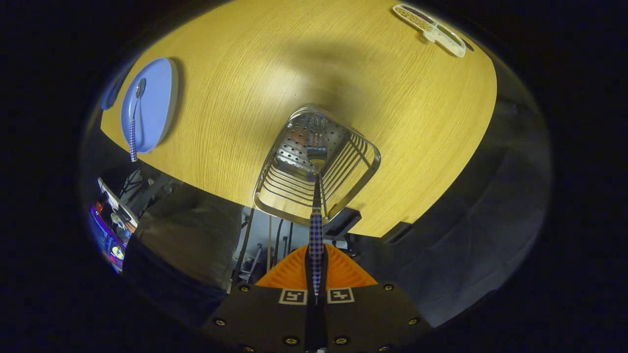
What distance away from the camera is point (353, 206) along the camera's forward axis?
0.31m

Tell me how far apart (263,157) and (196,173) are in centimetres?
13.9

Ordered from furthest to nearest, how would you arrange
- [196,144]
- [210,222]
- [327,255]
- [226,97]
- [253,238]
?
[253,238], [210,222], [196,144], [226,97], [327,255]

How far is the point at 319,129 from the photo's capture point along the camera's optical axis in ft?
0.65

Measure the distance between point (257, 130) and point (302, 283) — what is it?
207 millimetres

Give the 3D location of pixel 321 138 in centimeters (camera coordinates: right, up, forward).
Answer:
(0.5, 6.8, 20.7)

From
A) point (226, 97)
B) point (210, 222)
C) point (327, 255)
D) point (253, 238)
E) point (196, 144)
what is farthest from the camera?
point (253, 238)

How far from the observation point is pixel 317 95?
0.18 metres

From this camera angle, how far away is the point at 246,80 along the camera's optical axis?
15.2 cm

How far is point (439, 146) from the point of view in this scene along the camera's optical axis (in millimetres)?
226

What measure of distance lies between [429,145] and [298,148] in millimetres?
225

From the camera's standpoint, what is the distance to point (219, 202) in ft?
1.41

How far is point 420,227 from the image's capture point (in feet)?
1.31

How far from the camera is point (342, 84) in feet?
0.55

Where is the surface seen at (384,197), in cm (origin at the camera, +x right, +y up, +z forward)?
(13.3, -3.3, 29.7)

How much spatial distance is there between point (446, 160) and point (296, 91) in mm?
306

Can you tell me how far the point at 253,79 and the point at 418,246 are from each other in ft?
2.16

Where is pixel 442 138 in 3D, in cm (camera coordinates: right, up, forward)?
(22.7, 9.3, 21.5)

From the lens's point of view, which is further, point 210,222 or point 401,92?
point 210,222

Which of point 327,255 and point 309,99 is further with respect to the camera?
point 309,99

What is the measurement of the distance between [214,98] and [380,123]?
0.788 ft

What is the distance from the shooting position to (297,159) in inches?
8.93

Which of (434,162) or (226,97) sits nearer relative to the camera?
(226,97)
